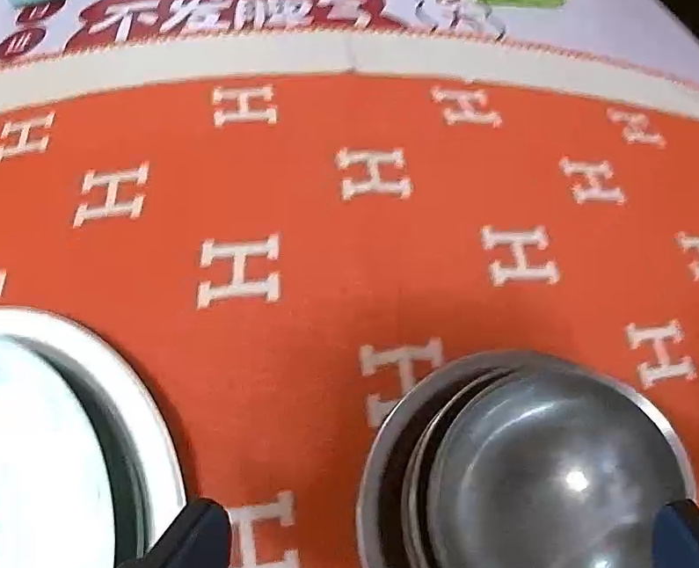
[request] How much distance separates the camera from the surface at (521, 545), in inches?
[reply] 6.8 inches
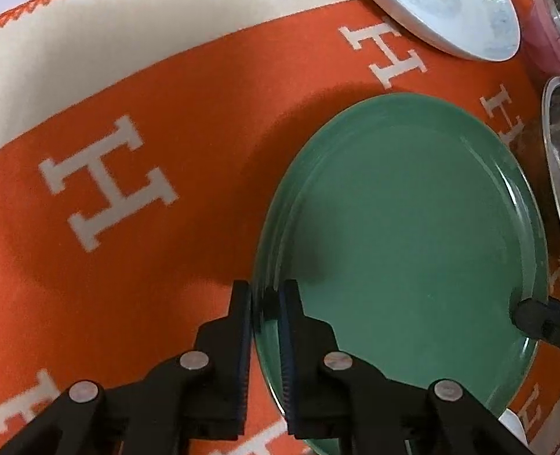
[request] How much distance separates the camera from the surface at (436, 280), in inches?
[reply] 6.3 inches
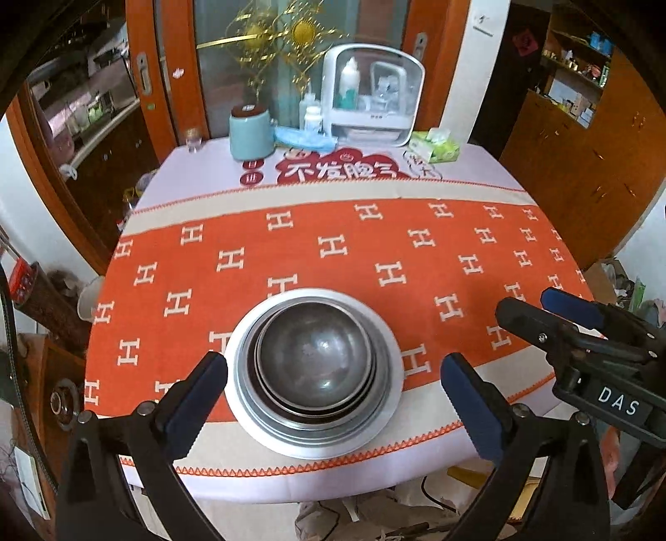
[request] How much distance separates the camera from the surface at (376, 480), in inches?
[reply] 9.6 inches
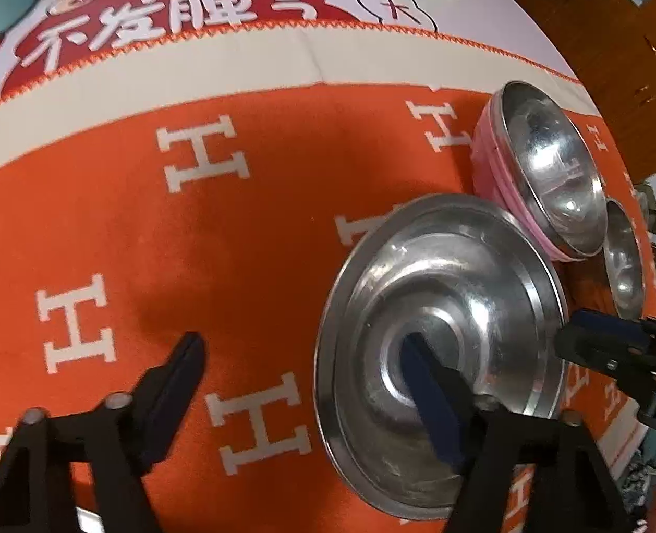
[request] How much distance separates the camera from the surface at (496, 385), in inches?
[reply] 6.6 inches
